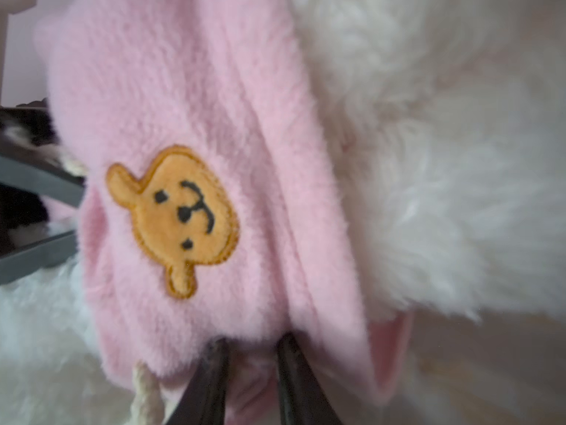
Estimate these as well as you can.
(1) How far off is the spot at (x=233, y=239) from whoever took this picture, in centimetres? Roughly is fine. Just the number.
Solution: 7
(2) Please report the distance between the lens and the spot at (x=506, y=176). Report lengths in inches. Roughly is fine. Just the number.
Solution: 2
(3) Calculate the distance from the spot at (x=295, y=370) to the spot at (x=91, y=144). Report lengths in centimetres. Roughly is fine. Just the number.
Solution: 9
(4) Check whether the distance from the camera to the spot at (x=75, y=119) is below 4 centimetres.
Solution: no
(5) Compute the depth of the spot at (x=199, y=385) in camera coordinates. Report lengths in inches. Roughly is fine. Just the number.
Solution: 3
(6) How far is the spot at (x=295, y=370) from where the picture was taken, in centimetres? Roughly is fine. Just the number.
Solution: 7
